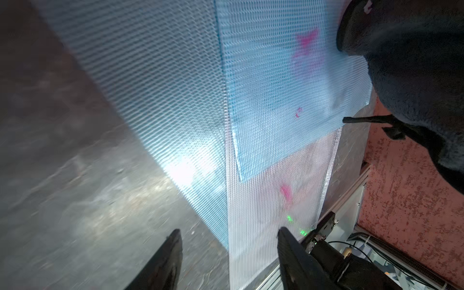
jaw alignment to the black fluffy cloth at x=406, y=35: Right by 18.3 centimetres, then up by 10.6 centimetres.
